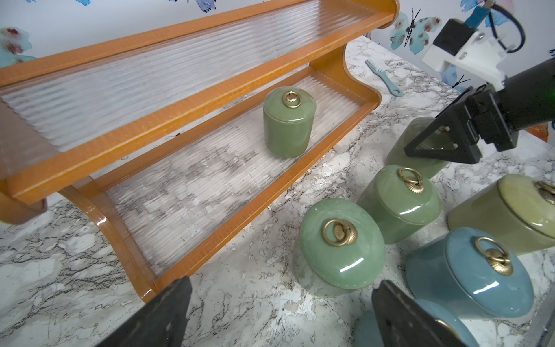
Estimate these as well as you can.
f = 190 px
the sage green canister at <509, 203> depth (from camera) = 0.215 m
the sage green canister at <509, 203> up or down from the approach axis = down
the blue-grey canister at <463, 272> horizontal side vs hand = right
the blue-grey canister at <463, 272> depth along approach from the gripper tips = 0.060 m
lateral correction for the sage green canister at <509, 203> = right: 0.255 m
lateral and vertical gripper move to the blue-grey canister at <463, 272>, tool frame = right: 0.169 m, then down: 0.067 m
